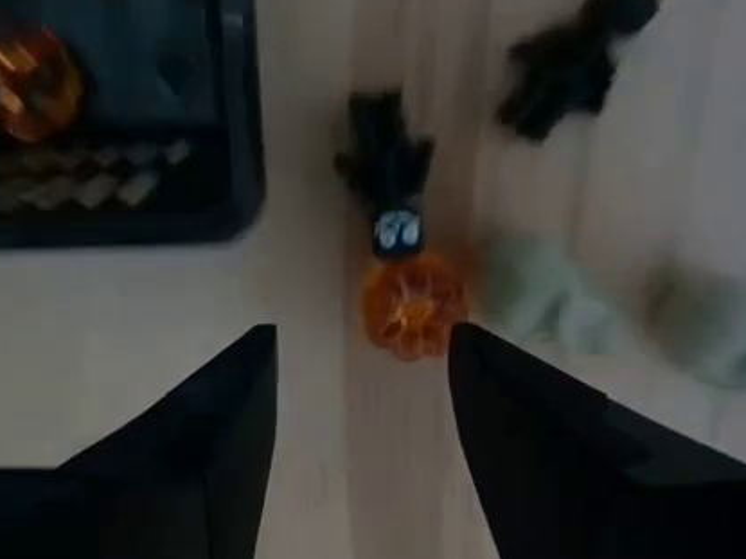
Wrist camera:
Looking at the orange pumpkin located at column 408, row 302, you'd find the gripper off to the left in this shot.
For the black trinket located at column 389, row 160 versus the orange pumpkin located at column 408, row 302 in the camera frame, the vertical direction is up.
